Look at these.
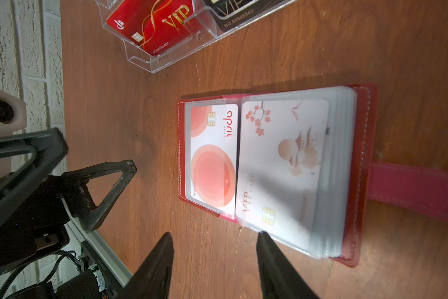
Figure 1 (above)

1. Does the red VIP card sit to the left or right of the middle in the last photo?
left
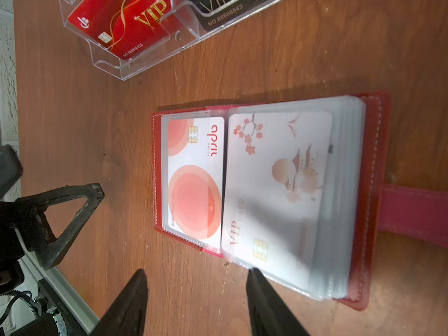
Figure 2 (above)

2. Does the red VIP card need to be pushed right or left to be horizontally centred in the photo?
right
